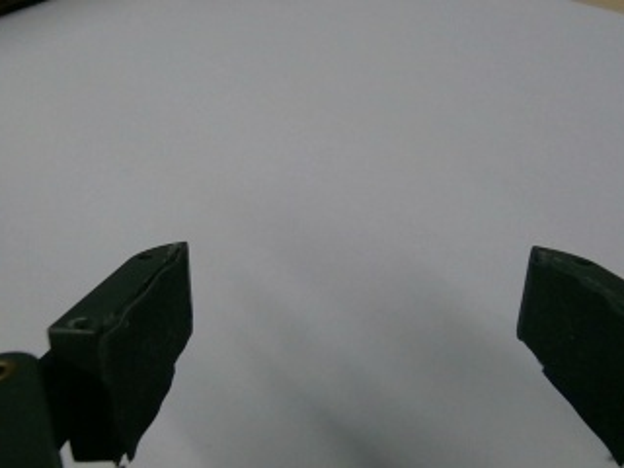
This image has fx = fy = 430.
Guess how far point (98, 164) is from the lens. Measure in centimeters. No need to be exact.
Roughly 23 centimeters from the viewpoint.

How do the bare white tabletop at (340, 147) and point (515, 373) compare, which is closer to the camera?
Point (515, 373) is closer to the camera.

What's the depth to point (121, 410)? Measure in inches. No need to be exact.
Estimated at 3 inches.

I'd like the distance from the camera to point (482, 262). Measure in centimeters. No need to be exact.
19 centimeters or so.

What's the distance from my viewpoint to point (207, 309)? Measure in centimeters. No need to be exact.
About 18 centimeters.

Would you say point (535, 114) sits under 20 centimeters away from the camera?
no

